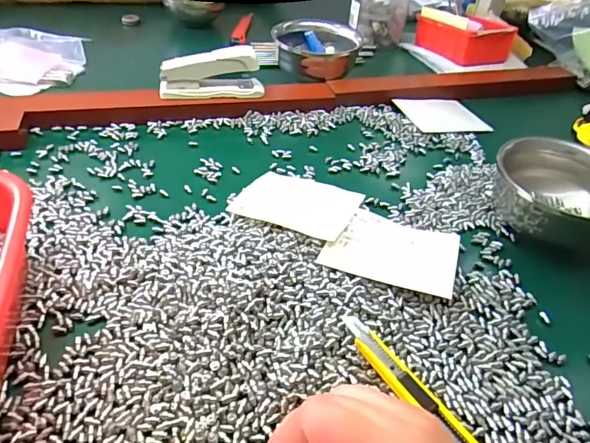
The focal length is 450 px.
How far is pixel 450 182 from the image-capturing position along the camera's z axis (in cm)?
48.4

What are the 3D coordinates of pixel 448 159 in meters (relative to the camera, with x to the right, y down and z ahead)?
(0.181, -0.073, 0.523)

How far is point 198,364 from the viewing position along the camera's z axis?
0.29 metres

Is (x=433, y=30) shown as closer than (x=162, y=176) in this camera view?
No

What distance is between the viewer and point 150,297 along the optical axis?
1.120 feet

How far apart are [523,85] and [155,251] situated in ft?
1.97

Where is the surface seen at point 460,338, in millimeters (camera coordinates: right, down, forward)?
(126, 88, 337)

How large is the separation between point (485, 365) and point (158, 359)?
0.23 meters

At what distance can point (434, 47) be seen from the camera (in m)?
0.73

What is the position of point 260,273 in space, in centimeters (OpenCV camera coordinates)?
(-2.7, 4.1, 35.6)

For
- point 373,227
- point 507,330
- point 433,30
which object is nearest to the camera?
point 507,330

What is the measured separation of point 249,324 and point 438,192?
259mm

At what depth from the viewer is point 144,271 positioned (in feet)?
1.17

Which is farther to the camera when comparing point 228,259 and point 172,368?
point 228,259

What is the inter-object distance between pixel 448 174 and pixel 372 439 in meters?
0.37

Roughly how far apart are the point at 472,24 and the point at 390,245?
1.565 feet

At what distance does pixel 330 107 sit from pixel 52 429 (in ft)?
1.53

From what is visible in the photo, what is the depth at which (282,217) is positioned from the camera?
1.382 ft

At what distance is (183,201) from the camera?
43.6cm

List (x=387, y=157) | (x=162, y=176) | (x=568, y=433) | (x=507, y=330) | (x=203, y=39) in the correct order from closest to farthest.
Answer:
1. (x=568, y=433)
2. (x=507, y=330)
3. (x=162, y=176)
4. (x=387, y=157)
5. (x=203, y=39)

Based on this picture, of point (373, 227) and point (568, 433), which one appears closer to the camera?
point (568, 433)

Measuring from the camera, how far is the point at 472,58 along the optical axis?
678 mm

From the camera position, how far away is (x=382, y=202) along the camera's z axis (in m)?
0.45
